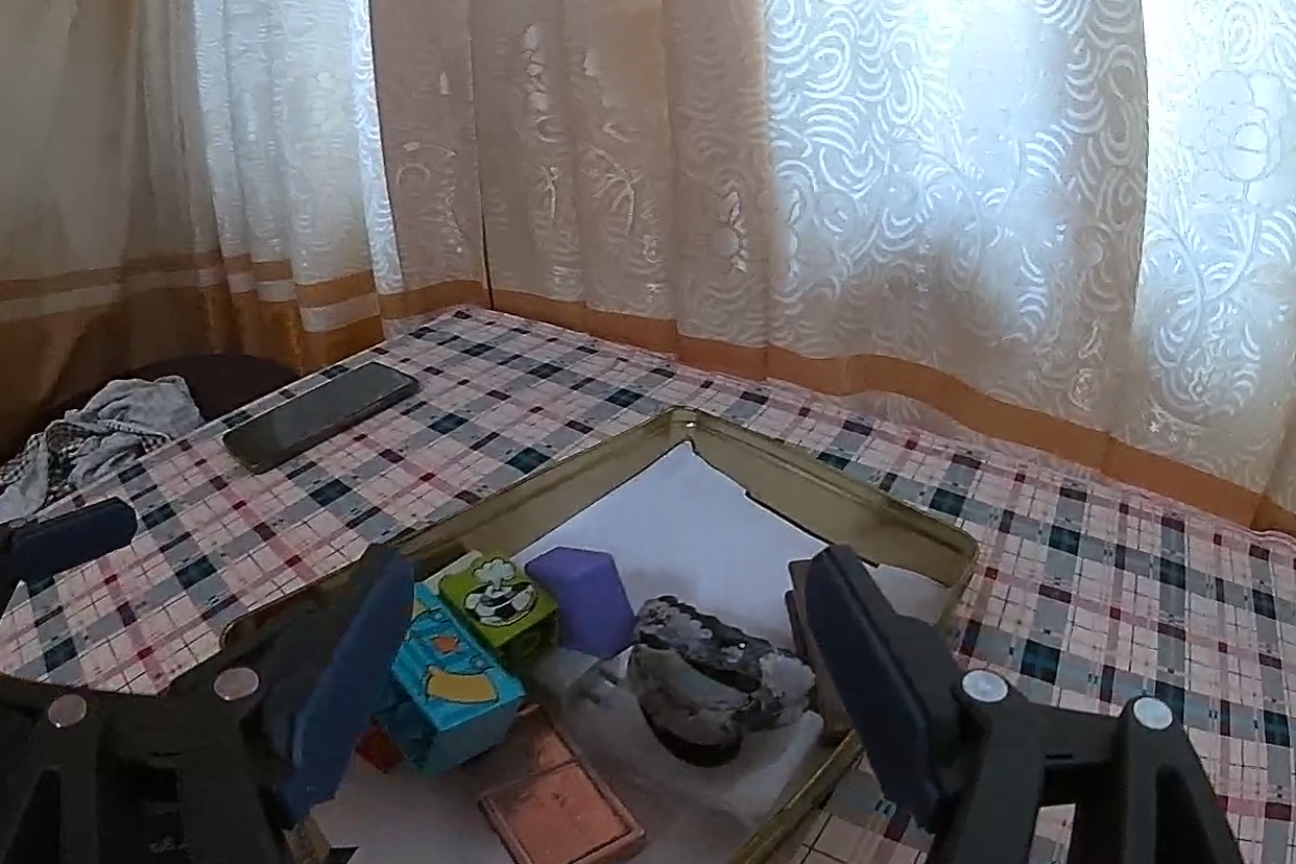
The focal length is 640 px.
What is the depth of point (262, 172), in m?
0.798
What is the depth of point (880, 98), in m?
0.375
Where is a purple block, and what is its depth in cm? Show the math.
Pixel: (596, 618)
Endpoints: (559, 613), (620, 584)
Size in the image = √((620 − 559)² + (613 − 584)²) = 68 px
Real size ≈ 2.6 cm
Depth = focal length × real size ÷ size in the image = 640 × 2.6 ÷ 68 = 24.5 cm
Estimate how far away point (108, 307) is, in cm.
93.1
